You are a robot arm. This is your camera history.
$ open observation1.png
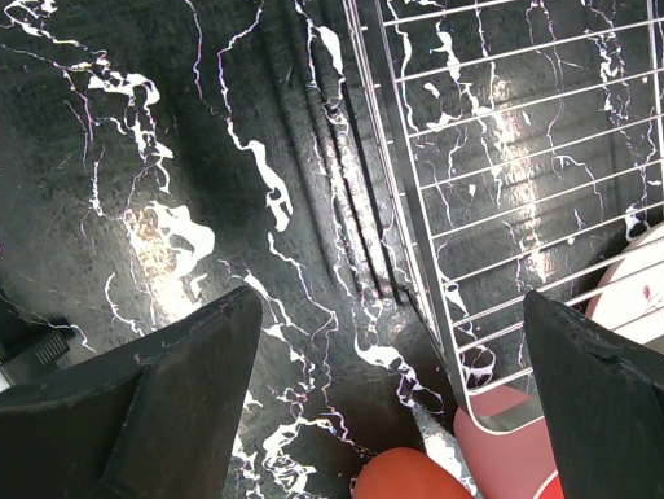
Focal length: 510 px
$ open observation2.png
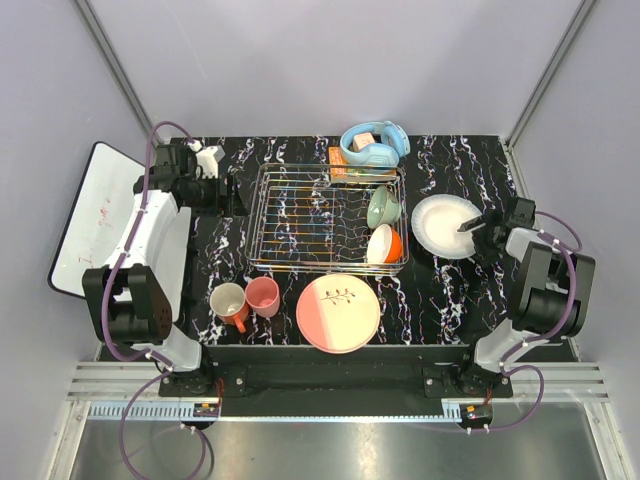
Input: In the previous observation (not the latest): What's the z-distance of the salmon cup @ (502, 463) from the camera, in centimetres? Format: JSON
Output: {"result_cm": 28.6}
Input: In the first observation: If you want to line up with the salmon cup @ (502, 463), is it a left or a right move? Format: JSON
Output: {"result": "right"}
